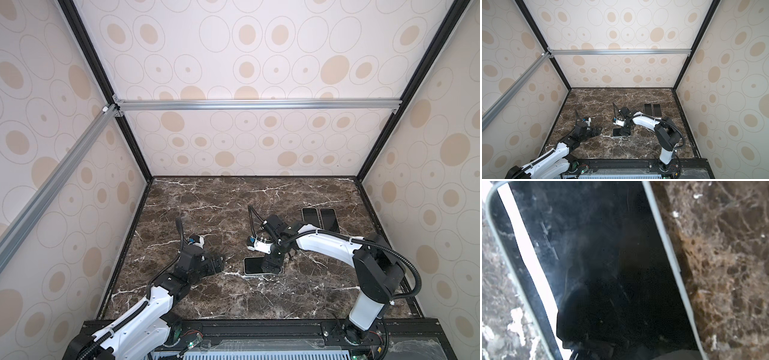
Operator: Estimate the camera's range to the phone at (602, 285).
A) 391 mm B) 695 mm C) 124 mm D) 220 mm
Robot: C
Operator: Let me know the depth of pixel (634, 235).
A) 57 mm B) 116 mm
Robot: B
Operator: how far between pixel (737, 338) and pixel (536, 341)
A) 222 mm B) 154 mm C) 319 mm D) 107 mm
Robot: D
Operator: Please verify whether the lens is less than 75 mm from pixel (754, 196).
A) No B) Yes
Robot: A
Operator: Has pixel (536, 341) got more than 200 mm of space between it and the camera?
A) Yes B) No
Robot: B
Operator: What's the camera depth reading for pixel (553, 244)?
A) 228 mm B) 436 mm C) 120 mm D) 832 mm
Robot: C
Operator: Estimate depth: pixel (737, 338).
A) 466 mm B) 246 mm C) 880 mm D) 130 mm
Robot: D
